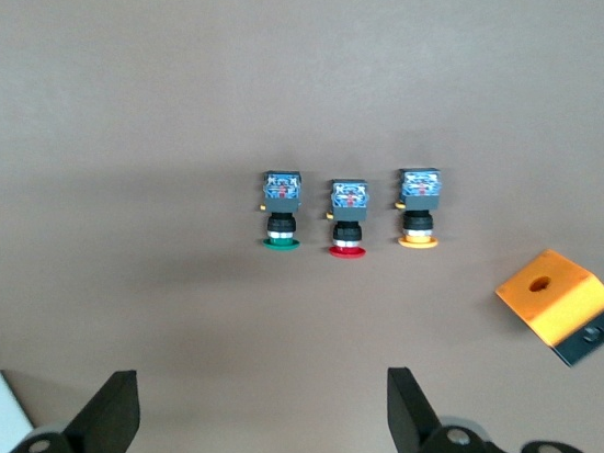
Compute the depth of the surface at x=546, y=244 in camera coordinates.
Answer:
About 0.449 m.
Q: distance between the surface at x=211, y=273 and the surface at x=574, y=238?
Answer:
About 0.387 m.
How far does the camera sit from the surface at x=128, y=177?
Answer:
About 0.439 m.
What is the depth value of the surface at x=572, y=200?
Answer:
About 0.436 m.
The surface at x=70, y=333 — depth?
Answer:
About 0.489 m.
